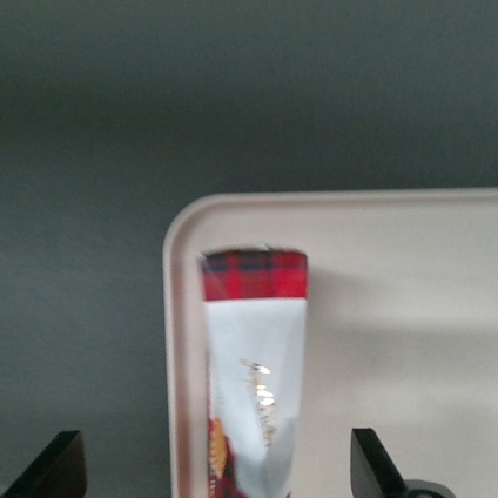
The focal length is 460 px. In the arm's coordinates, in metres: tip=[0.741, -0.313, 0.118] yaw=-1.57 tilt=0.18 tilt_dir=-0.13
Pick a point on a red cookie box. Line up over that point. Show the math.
Red cookie box: pixel (254, 411)
Where the gripper would land: (215, 420)
Gap right in the image ≈ 0.015 m
Gap up in the image ≈ 0.007 m
Image right, in the arm's axes = (cos(yaw), sin(yaw)) = (cos(-1.57), sin(-1.57)) = (0.001, -1.000)
Image up, in the arm's axes = (-sin(yaw), cos(yaw)) = (1.000, 0.001)
Move = gap right × image right + gap up × image up = 0.015 × (0.001, -1.000) + 0.007 × (1.000, 0.001) = (0.007, -0.015) m
Goal = tip + move = (0.741, -0.313) + (0.007, -0.015) = (0.748, -0.328) m
Length of the move = √(0.007² + (-0.015)²) = 0.017 m
Lined up before moving (within 0.02 m)? 0.017 < 0.02, so yes
